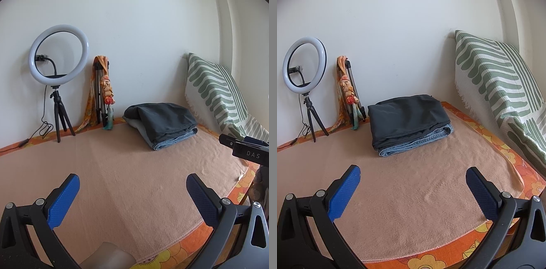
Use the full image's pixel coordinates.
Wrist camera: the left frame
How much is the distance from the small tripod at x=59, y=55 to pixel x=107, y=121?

About 37.8 centimeters.

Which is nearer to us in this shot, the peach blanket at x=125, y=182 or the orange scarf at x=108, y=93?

The peach blanket is nearer the lens.

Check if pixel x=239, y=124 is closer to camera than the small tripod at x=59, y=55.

No

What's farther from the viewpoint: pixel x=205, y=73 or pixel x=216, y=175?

Looks like pixel x=205, y=73.

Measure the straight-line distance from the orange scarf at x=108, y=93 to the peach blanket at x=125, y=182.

The distance is about 34.7 centimeters.

